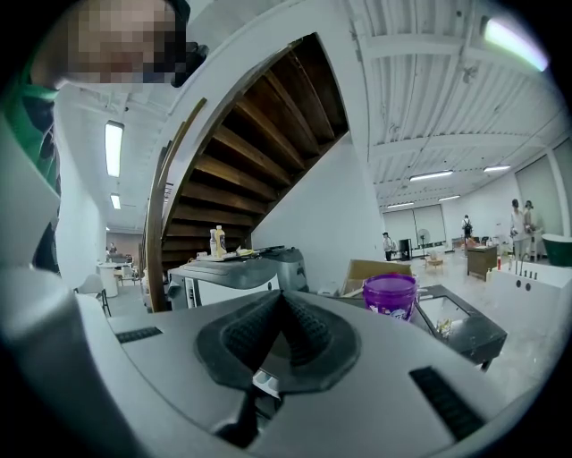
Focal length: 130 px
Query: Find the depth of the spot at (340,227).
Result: I'd estimate 1607 millimeters.
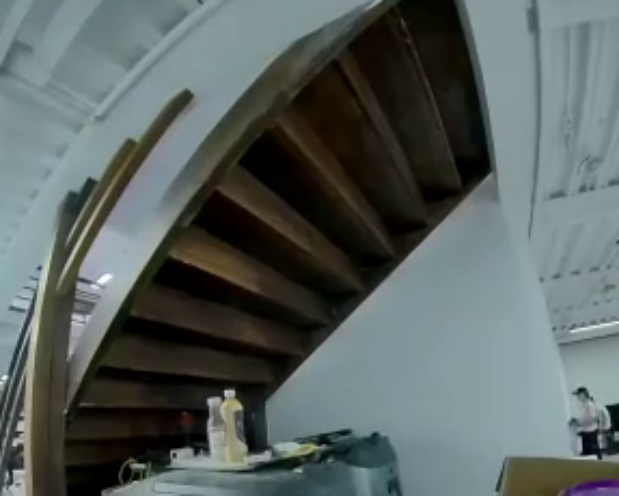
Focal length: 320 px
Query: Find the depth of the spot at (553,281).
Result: I'd estimate 3452 millimeters.
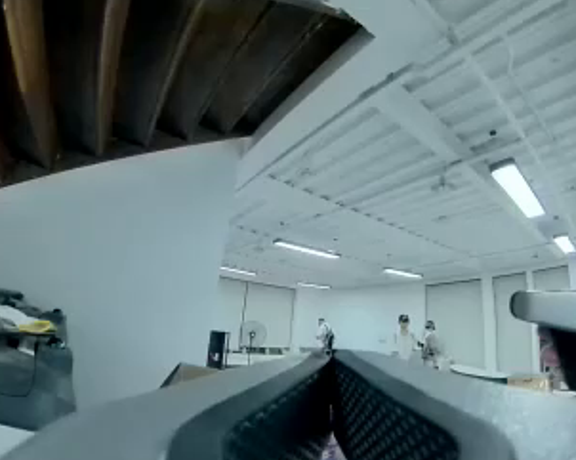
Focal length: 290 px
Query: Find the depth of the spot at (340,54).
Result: I'd estimate 1302 millimeters.
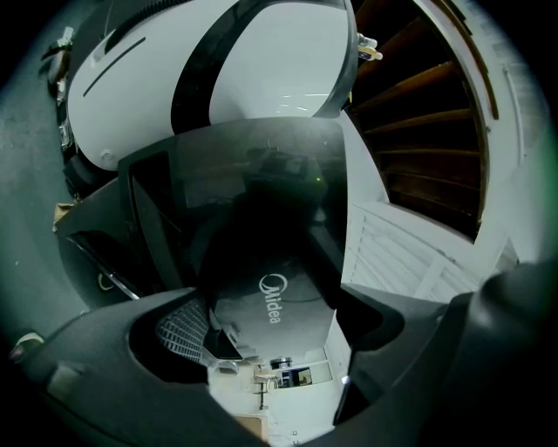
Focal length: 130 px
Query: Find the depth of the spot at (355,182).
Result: I'd estimate 1571 millimeters.
